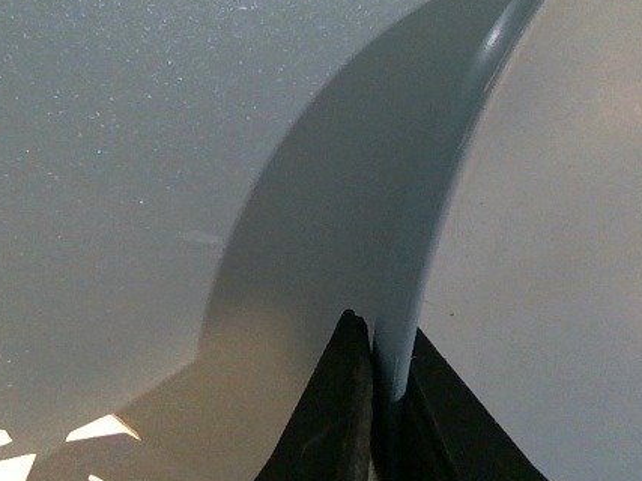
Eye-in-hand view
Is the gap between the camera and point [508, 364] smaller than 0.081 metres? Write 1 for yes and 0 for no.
0
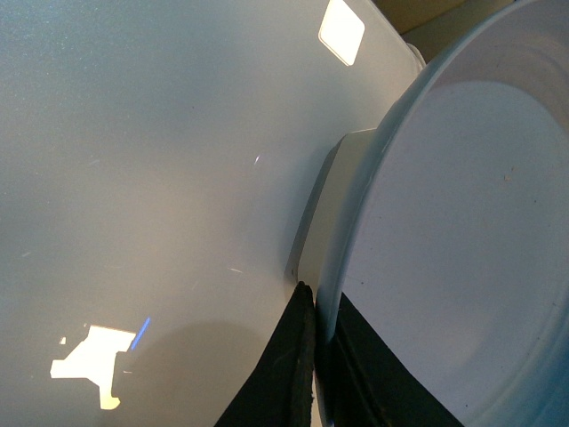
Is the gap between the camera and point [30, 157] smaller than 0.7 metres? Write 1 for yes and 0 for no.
1
